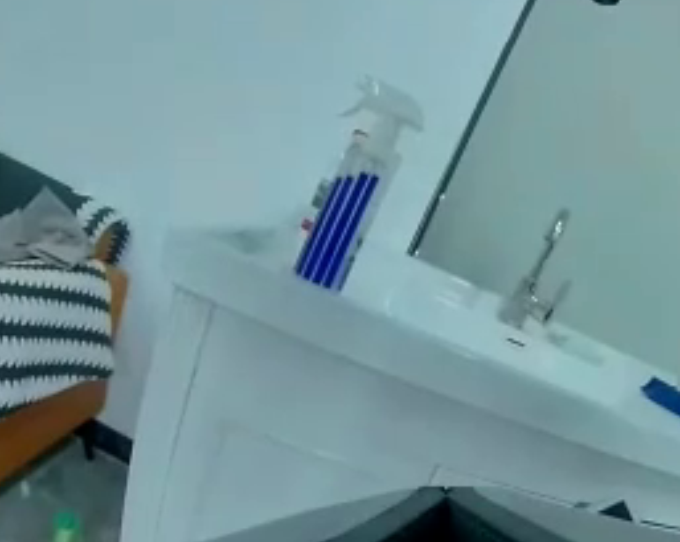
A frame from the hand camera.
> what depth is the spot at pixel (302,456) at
0.43 metres
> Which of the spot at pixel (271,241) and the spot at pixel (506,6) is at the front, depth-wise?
the spot at pixel (271,241)
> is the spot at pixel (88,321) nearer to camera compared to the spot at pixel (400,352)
nope
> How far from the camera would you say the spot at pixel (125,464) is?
1.02 metres
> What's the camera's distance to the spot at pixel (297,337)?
0.40 metres
